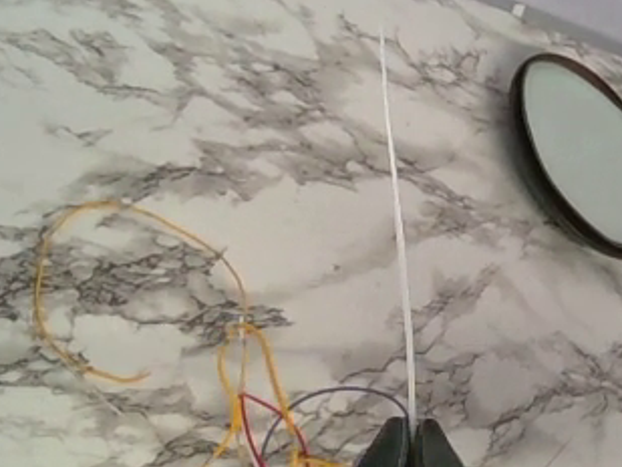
Between the point at 85,97 and the point at 129,443, the object deeper in the scene is the point at 85,97.
Depth-wise, of the point at 153,345 and the point at 323,210, the nearer is the point at 153,345.
The straight-line distance between the point at 129,443 and the point at 194,363 is 5.7 cm.
Measured from the camera, the point at 83,57 is 48.2 cm away.
The distance between the lens and the point at 250,319 is 46.1 cm.
